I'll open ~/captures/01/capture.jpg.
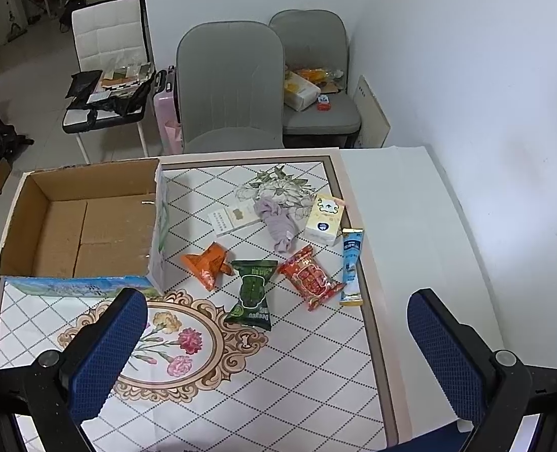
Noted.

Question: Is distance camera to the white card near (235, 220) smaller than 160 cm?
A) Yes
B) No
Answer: A

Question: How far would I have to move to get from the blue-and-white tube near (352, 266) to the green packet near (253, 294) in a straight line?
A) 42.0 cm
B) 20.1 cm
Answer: B

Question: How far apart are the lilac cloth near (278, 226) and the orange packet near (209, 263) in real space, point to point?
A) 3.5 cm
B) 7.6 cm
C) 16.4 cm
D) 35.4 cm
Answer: C

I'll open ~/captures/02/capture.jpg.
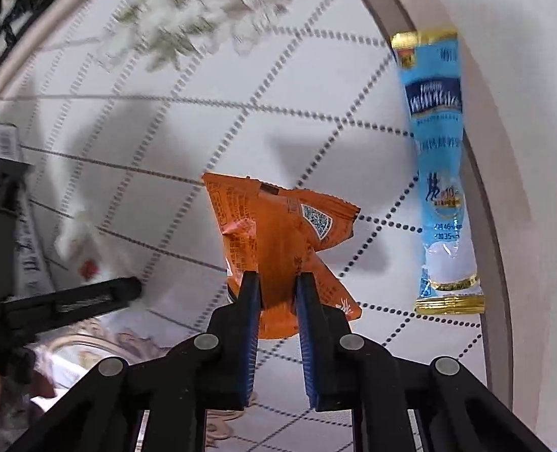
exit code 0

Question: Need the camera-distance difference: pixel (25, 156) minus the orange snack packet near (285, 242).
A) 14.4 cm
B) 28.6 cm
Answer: A

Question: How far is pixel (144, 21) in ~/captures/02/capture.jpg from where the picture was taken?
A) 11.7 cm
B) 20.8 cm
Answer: B

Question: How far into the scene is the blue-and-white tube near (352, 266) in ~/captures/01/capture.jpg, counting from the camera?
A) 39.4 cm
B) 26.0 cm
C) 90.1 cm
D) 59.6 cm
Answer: D

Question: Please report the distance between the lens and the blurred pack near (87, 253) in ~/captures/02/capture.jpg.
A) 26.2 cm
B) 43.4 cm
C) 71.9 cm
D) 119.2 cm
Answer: A

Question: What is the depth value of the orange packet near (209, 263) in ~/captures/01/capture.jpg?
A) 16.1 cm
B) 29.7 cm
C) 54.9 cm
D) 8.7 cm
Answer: C

